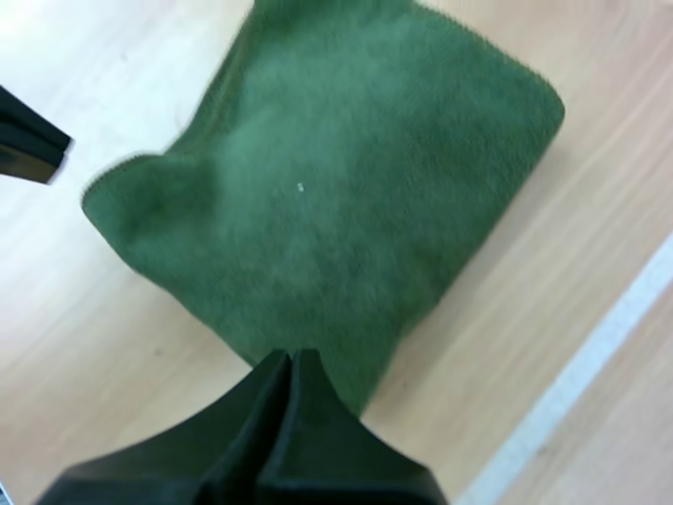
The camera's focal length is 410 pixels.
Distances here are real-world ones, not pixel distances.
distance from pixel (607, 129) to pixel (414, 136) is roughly 115 mm
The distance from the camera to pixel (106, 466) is 50 mm.
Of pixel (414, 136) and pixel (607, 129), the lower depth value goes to pixel (414, 136).
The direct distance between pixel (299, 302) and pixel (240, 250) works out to 38 mm.
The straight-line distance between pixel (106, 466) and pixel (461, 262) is 171 mm.
